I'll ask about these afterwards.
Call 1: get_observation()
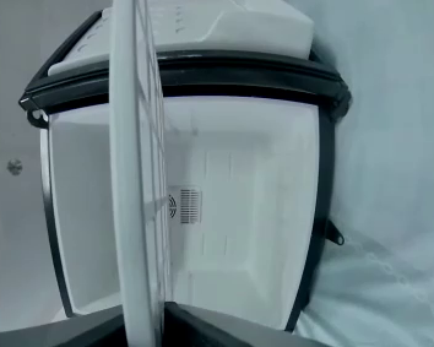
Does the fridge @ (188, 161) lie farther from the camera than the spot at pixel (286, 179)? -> Yes
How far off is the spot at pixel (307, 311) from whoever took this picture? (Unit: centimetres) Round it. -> 29
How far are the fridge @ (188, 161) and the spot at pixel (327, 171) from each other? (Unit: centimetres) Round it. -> 29
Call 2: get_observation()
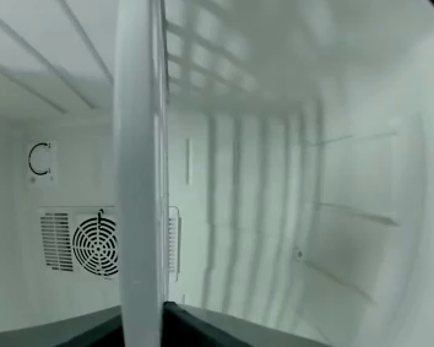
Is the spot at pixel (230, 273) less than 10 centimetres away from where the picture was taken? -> No
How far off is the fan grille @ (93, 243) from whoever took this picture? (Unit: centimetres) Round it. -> 18
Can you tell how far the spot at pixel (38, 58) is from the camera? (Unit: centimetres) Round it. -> 9
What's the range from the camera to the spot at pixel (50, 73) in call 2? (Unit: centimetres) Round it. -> 10
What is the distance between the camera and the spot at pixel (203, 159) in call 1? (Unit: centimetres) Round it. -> 45
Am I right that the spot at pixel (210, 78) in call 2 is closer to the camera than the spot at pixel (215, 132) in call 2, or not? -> Yes
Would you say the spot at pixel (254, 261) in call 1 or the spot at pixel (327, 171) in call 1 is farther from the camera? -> spot at pixel (254, 261) in call 1
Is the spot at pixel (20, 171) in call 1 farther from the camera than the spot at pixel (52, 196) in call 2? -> Yes
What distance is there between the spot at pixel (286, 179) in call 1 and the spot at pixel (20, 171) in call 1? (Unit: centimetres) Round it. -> 264
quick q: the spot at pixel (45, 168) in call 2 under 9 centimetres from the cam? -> No
